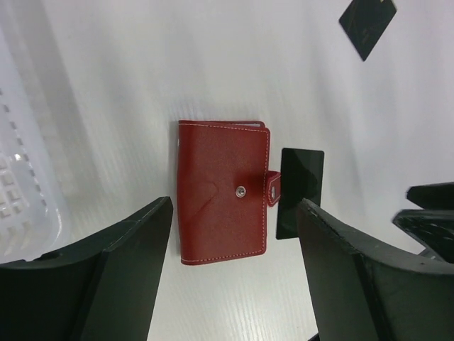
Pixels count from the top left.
breadth of the red folding wallet = 8 cm
camera depth of the black VIP card seen at (x=366, y=18) = 29 cm
